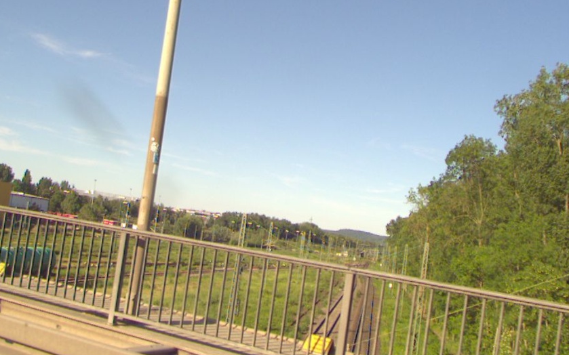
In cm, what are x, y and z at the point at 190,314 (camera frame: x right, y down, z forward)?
(-1002, 1393, 6993)

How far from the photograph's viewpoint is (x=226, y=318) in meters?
63.3

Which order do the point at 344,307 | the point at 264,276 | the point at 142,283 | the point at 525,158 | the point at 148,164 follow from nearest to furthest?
the point at 344,307 < the point at 264,276 < the point at 142,283 < the point at 148,164 < the point at 525,158

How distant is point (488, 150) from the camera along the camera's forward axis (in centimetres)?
7826

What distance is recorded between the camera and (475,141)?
266 feet

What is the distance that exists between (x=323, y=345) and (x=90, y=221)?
204 feet

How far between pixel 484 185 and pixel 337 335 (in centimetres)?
2369

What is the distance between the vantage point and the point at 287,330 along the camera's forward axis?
72.1m

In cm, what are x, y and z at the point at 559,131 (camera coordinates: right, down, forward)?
(3234, -521, 8180)

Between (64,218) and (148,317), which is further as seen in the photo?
(148,317)

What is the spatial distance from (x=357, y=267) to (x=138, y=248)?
2.51 metres

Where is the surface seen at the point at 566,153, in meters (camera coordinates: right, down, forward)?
(32.54, -2.66, 80.06)

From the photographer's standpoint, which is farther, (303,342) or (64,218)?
(303,342)

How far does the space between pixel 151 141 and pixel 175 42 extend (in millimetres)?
1120

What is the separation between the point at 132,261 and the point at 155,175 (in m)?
0.91

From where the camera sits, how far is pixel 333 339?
7269 centimetres

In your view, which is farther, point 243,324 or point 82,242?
point 243,324

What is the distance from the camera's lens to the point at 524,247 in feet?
158

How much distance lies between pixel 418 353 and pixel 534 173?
92.4ft

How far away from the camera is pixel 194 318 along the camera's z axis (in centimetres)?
6633

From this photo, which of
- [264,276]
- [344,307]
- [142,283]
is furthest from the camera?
[142,283]

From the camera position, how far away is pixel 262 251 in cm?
609

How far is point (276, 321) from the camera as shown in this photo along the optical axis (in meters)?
76.9
